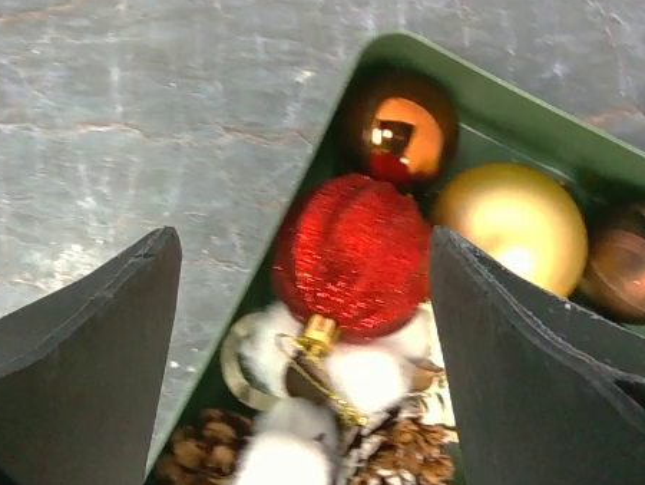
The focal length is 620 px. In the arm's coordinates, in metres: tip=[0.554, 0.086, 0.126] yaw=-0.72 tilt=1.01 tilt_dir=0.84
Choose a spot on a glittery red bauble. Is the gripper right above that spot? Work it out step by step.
Glittery red bauble: at (351, 246)
Spot straight below the gripper: (302, 242)
Gap right in the image: about 0.016 m
Gap up in the image: about -0.001 m
Image right, in the arm's axes = (cos(yaw), sin(yaw)) = (cos(-0.72), sin(-0.72)) = (0.752, -0.659)
Image up, in the arm's axes = (-sin(yaw), cos(yaw)) = (0.659, 0.752)
Move = gap right * image right + gap up * image up = 0.016 * (0.752, -0.659) + (-0.001) * (0.659, 0.752) = (0.011, -0.011) m
Goal = tip + move = (0.554, 0.086) + (0.011, -0.011) = (0.565, 0.075) m
Length of the move = sqrt(0.011^2 + (-0.011)^2) = 0.016 m
Lined up (within 0.02 m)? 0.016 < 0.02, so yes
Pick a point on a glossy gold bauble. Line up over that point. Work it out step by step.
Glossy gold bauble: at (503, 204)
Spot straight below the gripper: (302, 242)
Gap right in the image: about 0.068 m
Gap up in the image: about 0.013 m
Image right, in the arm's axes = (cos(yaw), sin(yaw)) = (cos(-0.72), sin(-0.72)) = (0.752, -0.659)
Image up, in the arm's axes = (-sin(yaw), cos(yaw)) = (0.659, 0.752)
Move = gap right * image right + gap up * image up = 0.068 * (0.752, -0.659) + 0.013 * (0.659, 0.752) = (0.060, -0.035) m
Goal = tip + move = (0.554, 0.086) + (0.060, -0.035) = (0.614, 0.051) m
Length of the move = sqrt(0.060^2 + (-0.035)^2) = 0.069 m
Lined up to begin with (within 0.02 m)? 0.069 >= 0.02, so no
